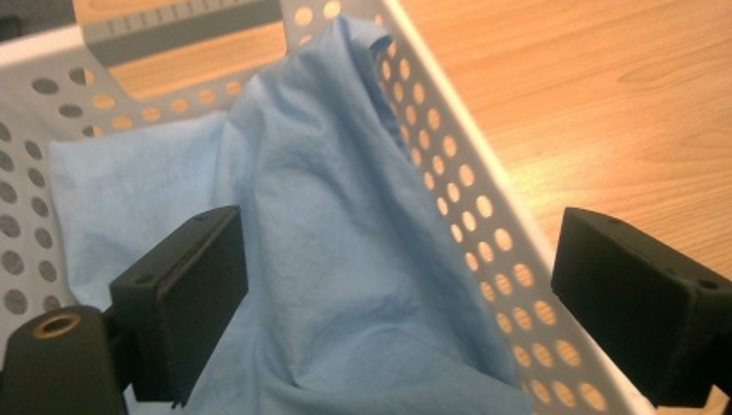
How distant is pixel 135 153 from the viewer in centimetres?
16.9

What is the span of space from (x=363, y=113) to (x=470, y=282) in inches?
3.30

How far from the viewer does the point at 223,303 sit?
85mm

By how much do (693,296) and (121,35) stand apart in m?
0.194

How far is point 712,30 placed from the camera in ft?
0.877

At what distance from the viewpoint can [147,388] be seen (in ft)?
0.214

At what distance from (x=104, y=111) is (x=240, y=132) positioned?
6.4 cm

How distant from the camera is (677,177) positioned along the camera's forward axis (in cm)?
22.1

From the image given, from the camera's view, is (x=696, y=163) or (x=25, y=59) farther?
(x=696, y=163)

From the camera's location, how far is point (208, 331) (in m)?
0.078

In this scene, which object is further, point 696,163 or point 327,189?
point 696,163

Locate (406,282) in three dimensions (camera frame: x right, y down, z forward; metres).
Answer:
(0.018, 0.034, 0.169)

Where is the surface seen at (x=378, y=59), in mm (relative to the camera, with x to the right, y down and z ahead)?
(6, -72, 181)

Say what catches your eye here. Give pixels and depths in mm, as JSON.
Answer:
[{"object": "white perforated basket", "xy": [482, 225], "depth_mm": 146}, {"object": "crumpled blue cloth", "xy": [328, 260], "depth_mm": 165}]

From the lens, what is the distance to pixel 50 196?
157mm

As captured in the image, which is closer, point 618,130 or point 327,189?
point 327,189

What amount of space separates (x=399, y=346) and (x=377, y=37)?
12.8cm

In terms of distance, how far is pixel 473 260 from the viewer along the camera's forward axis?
160 millimetres
